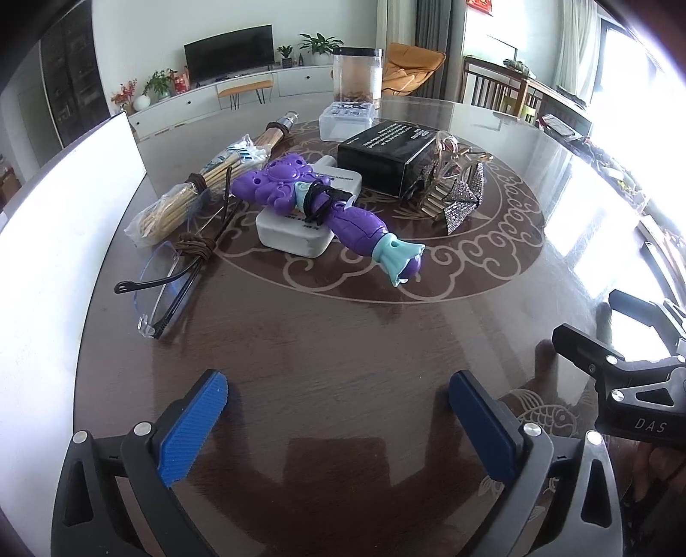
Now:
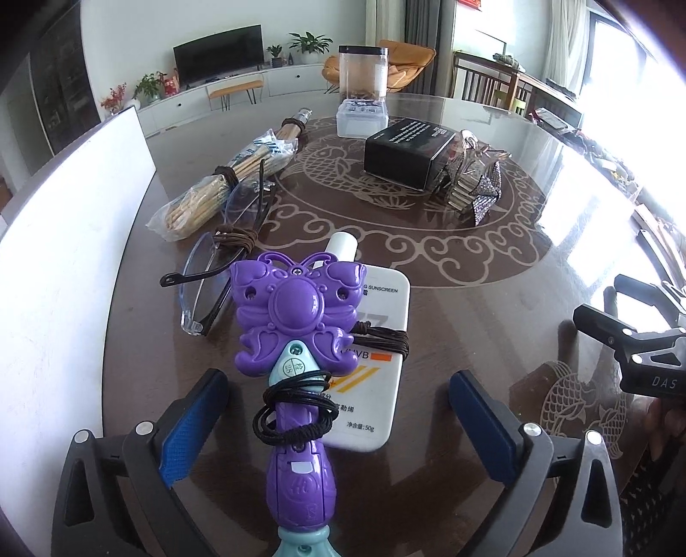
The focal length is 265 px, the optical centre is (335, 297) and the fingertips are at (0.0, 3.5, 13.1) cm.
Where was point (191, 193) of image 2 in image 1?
[161, 202]
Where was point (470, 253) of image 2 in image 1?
[437, 264]
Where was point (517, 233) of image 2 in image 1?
[498, 243]
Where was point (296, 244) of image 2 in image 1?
[252, 252]
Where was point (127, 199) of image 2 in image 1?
[111, 203]
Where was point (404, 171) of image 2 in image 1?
[377, 176]
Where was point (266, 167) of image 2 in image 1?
[236, 174]
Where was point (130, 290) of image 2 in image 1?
[106, 292]
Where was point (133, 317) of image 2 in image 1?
[107, 317]
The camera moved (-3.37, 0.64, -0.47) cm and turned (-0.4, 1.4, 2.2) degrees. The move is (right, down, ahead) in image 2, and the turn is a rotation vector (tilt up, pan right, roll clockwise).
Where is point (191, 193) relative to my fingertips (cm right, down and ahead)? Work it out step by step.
In image 1: (161, 202)
Lens distortion: too large to triangulate
Estimated depth ~ 16.1 cm
Right of the camera ~ -10.5 cm
Down from the camera ~ -7.6 cm
Offset = (right, down, depth) - fingertips = (-10.5, -7.6, 16.1) - (0.0, 3.5, 13.1) = (-10.5, -11.1, 3.0) cm
Between the fingers? no
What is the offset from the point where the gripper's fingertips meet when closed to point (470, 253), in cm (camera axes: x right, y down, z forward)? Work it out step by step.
In image 1: (437, 264)
Lens distortion: too large to triangulate
Estimated depth ~ 16.4 cm
Right of the camera ~ 9.3 cm
Down from the camera ~ -3.1 cm
Offset = (right, down, depth) - fingertips = (9.3, -3.1, 16.4) - (0.0, 3.5, 13.1) = (9.3, -6.6, 3.3) cm
Between the fingers? no
